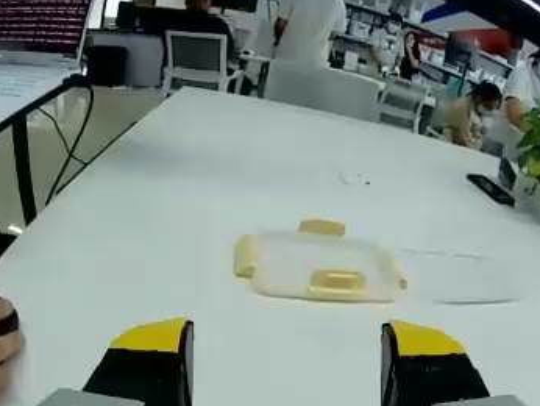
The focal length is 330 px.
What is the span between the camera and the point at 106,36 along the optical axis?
3748 mm

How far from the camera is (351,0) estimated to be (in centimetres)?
492.3

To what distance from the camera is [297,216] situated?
0.48 m

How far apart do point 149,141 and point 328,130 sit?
53.4 cm

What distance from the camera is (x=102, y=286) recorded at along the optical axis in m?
0.29

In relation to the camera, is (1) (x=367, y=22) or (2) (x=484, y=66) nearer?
(2) (x=484, y=66)

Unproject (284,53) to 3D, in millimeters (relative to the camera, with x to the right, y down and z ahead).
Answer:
(108, -1180, 2434)

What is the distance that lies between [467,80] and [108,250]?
5.22m

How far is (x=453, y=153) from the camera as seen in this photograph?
3.525 feet

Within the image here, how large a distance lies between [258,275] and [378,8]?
239.09 inches

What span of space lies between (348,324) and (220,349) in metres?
0.13

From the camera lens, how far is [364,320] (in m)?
0.32

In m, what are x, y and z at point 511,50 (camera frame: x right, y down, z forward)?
(4.479, -2.734, 4.425)

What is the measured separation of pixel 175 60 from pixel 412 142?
1829mm

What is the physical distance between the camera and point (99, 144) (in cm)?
234.5

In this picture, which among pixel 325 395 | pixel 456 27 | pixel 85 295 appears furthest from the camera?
pixel 456 27

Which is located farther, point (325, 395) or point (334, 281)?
point (334, 281)

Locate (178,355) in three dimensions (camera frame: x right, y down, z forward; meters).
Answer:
(-0.026, 0.044, 0.085)

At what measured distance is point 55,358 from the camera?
0.20 meters

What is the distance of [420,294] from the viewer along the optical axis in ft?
1.20

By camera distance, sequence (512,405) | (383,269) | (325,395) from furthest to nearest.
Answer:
(383,269) > (325,395) > (512,405)

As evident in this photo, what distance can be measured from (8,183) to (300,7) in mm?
2450

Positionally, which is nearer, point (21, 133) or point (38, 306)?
point (38, 306)
